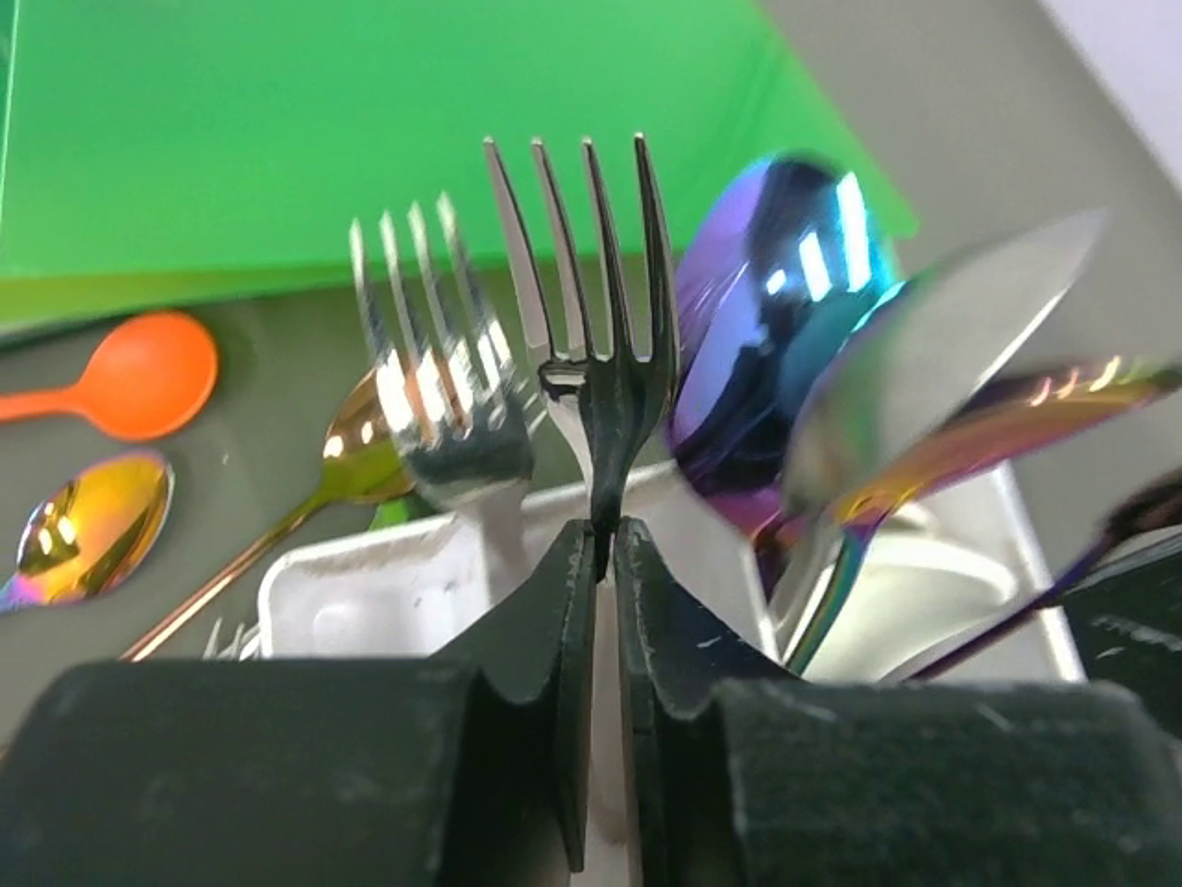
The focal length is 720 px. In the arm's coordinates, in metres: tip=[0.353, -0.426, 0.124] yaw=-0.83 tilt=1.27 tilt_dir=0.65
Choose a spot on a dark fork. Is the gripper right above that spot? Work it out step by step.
Dark fork: pixel (628, 394)
Spot straight below the gripper: (605, 537)
Offset right in the image ≈ -0.004 m
Offset up in the image ≈ 0.020 m
Image right, in the arm's axes = (cos(yaw), sin(yaw)) = (cos(-0.83), sin(-0.83)) = (0.675, -0.738)
Image up, in the arm's axes = (-sin(yaw), cos(yaw)) = (0.738, 0.675)
Move = offset right × image right + offset up × image up = -0.004 × (0.675, -0.738) + 0.020 × (0.738, 0.675) = (0.012, 0.016) m
Target = tip + move = (0.353, -0.426) + (0.012, 0.016) = (0.365, -0.410) m
Length of the move = √(0.012² + 0.016²) = 0.02000 m
Lined up (within 0.02 m)? 0.02000 ≥ 0.02, so no
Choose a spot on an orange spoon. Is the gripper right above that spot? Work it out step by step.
Orange spoon: pixel (130, 376)
Spot straight below the gripper: (605, 537)
Offset right in the image ≈ -0.133 m
Offset up in the image ≈ 0.067 m
Image right, in the arm's axes = (cos(yaw), sin(yaw)) = (cos(-0.83), sin(-0.83)) = (0.675, -0.738)
Image up, in the arm's axes = (-sin(yaw), cos(yaw)) = (0.738, 0.675)
Move = offset right × image right + offset up × image up = -0.133 × (0.675, -0.738) + 0.067 × (0.738, 0.675) = (-0.040, 0.143) m
Target = tip + move = (0.353, -0.426) + (-0.040, 0.143) = (0.313, -0.283) m
Length of the move = √((-0.040)² + 0.143²) = 0.148 m
Lined up (within 0.02 m)? 0.148 ≥ 0.02, so no
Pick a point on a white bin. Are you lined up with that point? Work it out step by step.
White bin: pixel (370, 583)
Spot straight below the gripper: (605, 537)
Offset right in the image ≈ -0.049 m
Offset up in the image ≈ -0.003 m
Image right, in the arm's axes = (cos(yaw), sin(yaw)) = (cos(-0.83), sin(-0.83)) = (0.675, -0.738)
Image up, in the arm's axes = (-sin(yaw), cos(yaw)) = (0.738, 0.675)
Move = offset right × image right + offset up × image up = -0.049 × (0.675, -0.738) + (-0.003) × (0.738, 0.675) = (-0.035, 0.034) m
Target = tip + move = (0.353, -0.426) + (-0.035, 0.034) = (0.318, -0.392) m
Length of the move = √((-0.035)² + 0.034²) = 0.049 m
Lined up (within 0.02 m)? 0.049 ≥ 0.02, so no
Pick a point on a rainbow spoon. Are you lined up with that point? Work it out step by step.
Rainbow spoon: pixel (84, 527)
Spot straight below the gripper: (605, 537)
Offset right in the image ≈ -0.132 m
Offset up in the image ≈ 0.017 m
Image right, in the arm's axes = (cos(yaw), sin(yaw)) = (cos(-0.83), sin(-0.83)) = (0.675, -0.738)
Image up, in the arm's axes = (-sin(yaw), cos(yaw)) = (0.738, 0.675)
Move = offset right × image right + offset up × image up = -0.132 × (0.675, -0.738) + 0.017 × (0.738, 0.675) = (-0.077, 0.109) m
Target = tip + move = (0.353, -0.426) + (-0.077, 0.109) = (0.276, -0.317) m
Length of the move = √((-0.077)² + 0.109²) = 0.133 m
Lined up (within 0.02 m)? 0.133 ≥ 0.02, so no
